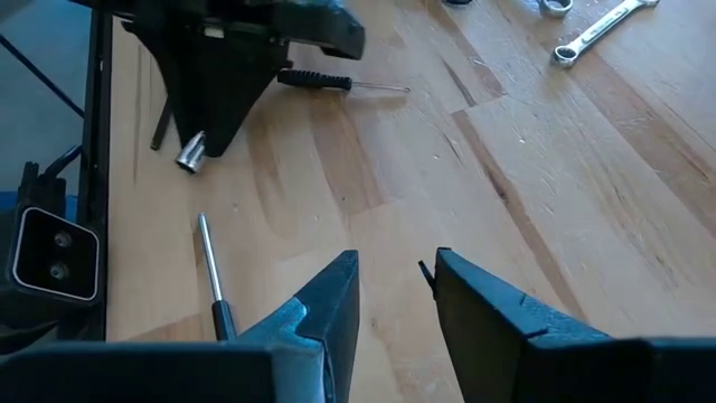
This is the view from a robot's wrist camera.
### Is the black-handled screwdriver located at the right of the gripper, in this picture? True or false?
false

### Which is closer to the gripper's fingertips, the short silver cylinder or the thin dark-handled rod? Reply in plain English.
closer: the thin dark-handled rod

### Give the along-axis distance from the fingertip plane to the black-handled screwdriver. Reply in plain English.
Roughly 17.4 cm.

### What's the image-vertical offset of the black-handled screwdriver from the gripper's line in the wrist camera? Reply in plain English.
That's 4.6 cm up, gripper frame.

